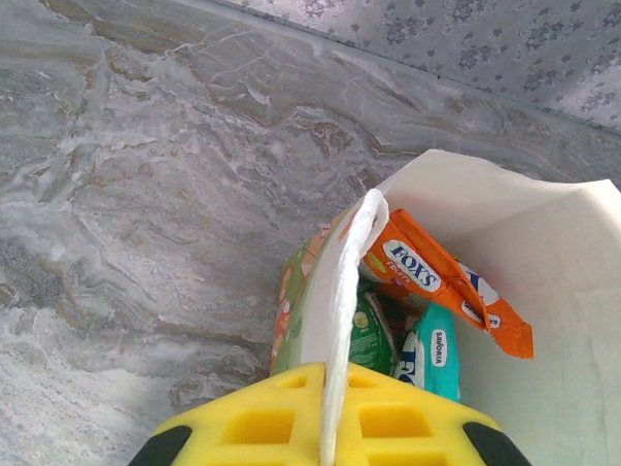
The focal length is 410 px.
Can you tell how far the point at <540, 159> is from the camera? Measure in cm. 58.6
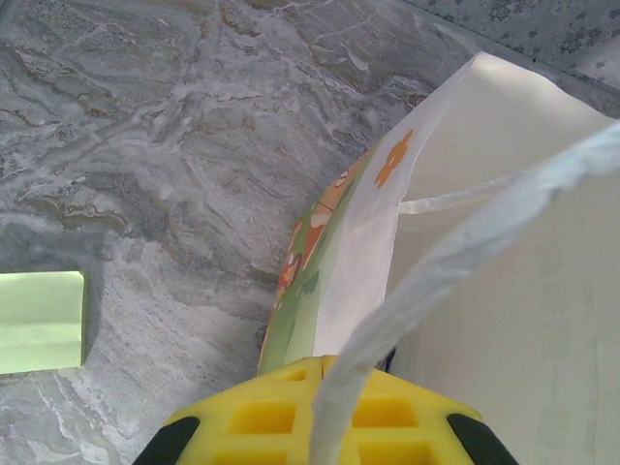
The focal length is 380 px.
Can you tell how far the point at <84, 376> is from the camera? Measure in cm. 30.8
